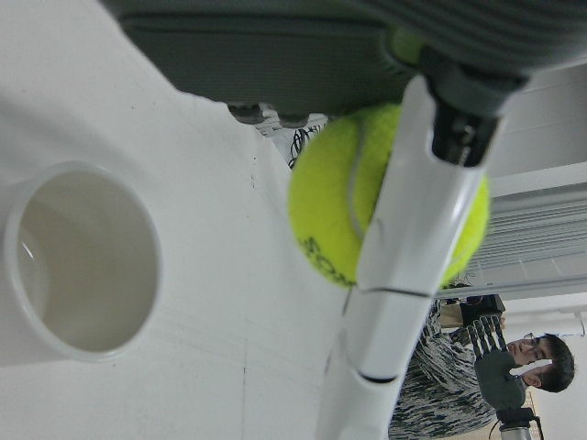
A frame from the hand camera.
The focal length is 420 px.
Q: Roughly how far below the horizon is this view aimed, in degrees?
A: 17°.
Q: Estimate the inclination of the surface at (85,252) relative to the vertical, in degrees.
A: 4°.
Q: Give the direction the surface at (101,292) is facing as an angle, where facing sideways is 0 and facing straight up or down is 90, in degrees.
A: 4°.
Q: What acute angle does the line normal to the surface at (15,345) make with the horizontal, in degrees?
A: 3°.
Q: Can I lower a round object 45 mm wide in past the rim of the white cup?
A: Yes.
